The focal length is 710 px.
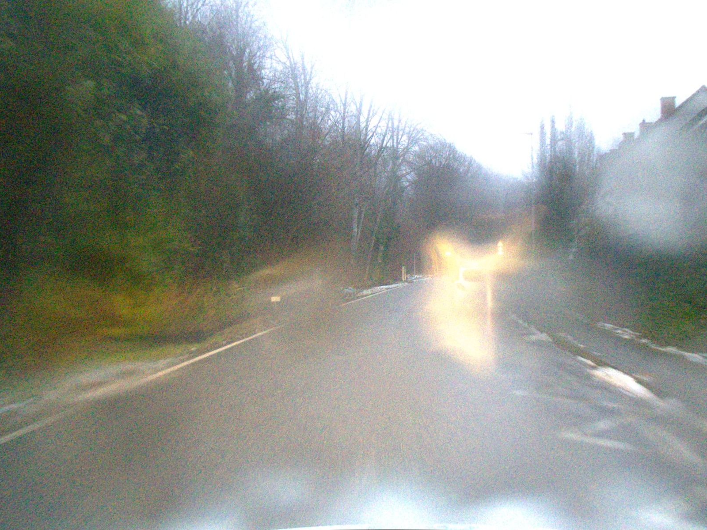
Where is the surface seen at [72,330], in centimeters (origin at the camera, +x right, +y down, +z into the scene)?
(-467, 103, 1211)

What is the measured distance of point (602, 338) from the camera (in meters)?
13.3

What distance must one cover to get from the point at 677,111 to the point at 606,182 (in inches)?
210

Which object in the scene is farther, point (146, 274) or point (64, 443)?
point (146, 274)

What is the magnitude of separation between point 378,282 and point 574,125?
1135 inches

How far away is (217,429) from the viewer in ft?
22.3

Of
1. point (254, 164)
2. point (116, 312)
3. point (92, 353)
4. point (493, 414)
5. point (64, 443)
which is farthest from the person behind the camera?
point (254, 164)

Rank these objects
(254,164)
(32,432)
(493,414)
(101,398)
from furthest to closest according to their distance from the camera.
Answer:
1. (254,164)
2. (101,398)
3. (493,414)
4. (32,432)

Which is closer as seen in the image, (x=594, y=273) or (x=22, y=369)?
(x=22, y=369)

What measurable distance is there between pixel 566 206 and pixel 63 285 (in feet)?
86.8

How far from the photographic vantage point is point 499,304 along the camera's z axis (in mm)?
22034

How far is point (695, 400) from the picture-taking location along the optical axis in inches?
291

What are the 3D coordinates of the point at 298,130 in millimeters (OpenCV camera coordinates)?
(-2066, -4861, 27056)

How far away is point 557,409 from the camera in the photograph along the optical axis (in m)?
7.63

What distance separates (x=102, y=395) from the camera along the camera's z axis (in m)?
8.52

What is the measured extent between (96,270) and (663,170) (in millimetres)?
24271

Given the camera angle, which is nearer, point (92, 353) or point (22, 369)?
point (22, 369)

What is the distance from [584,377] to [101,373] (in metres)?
6.57

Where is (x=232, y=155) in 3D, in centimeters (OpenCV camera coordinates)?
(-341, -295, 2036)

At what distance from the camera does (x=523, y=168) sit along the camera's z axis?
110 feet

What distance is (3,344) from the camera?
389 inches

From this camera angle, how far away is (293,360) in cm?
1132

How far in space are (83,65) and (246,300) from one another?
53.8 feet
